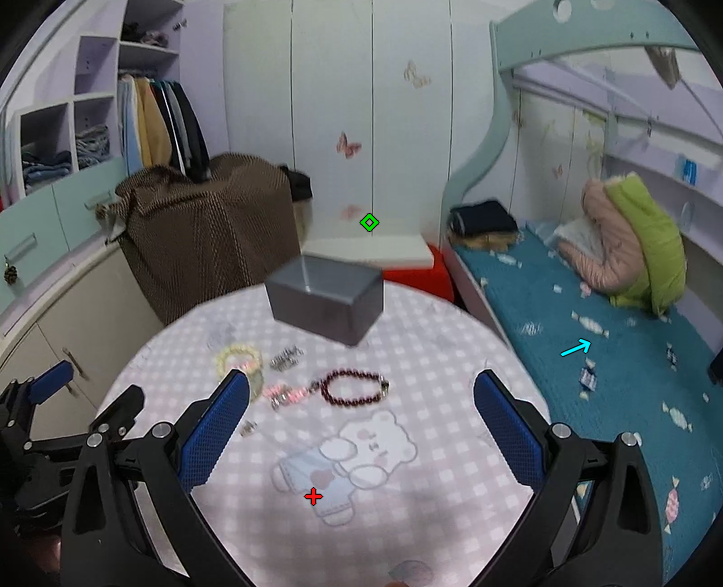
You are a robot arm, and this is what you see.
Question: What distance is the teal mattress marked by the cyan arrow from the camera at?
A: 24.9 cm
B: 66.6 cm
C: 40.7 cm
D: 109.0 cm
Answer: B: 66.6 cm

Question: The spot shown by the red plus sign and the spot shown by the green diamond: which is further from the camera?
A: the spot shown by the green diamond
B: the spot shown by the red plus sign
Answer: A: the spot shown by the green diamond

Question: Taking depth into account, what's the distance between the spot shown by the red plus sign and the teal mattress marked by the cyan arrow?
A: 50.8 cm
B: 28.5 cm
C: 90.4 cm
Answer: C: 90.4 cm

